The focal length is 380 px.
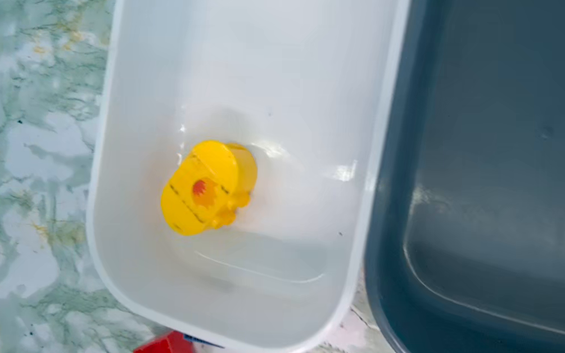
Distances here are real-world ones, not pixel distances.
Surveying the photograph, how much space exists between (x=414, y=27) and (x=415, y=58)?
0.042 ft

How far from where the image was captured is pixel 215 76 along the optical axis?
272mm

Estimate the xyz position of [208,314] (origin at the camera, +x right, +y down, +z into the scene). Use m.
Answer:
(-0.042, 0.076, 0.223)

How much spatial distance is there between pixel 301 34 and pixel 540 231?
0.182m

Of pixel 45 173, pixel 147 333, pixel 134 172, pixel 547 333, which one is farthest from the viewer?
pixel 45 173

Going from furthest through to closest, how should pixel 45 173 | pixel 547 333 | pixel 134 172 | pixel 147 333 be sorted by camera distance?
pixel 45 173 → pixel 147 333 → pixel 134 172 → pixel 547 333

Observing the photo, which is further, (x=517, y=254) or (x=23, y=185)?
(x=23, y=185)

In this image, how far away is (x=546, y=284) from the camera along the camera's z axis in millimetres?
210

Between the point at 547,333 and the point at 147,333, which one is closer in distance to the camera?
the point at 547,333

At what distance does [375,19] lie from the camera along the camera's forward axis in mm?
235

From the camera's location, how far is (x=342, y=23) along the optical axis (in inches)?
9.55

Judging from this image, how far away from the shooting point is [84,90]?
1.028 ft

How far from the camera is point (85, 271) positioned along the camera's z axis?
0.315 metres

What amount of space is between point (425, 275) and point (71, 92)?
11.88 inches

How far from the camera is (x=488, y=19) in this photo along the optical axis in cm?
21.7

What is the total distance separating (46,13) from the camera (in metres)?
0.324

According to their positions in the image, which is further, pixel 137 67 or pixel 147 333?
pixel 147 333

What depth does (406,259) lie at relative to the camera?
0.754 ft

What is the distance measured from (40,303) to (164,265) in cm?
15.1

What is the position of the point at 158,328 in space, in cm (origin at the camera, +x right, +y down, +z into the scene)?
(-9.4, 11.0, 29.4)

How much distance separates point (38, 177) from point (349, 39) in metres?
0.280

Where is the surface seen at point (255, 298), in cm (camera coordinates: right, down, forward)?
(-1.7, 7.5, 24.9)

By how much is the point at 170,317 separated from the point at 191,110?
136 millimetres
